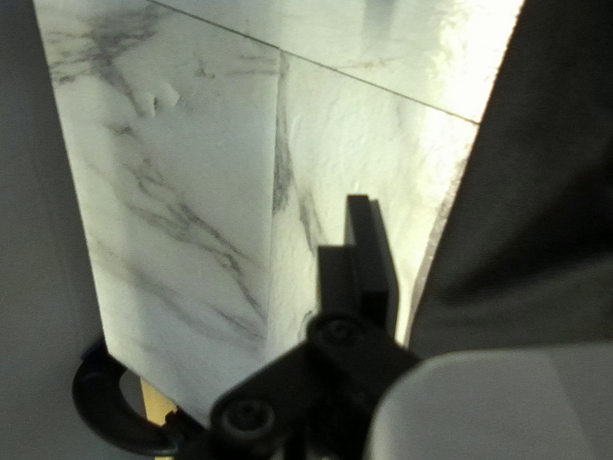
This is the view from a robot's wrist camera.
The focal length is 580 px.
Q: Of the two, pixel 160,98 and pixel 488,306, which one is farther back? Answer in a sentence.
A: Of the two, pixel 160,98 and pixel 488,306, the farther is pixel 160,98.
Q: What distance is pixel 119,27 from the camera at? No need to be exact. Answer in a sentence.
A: The z-distance from the camera to pixel 119,27 is 26 centimetres.
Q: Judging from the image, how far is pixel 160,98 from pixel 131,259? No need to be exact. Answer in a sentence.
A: The distance of pixel 160,98 from pixel 131,259 is about 13 centimetres.
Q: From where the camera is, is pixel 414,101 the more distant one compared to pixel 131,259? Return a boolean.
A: False
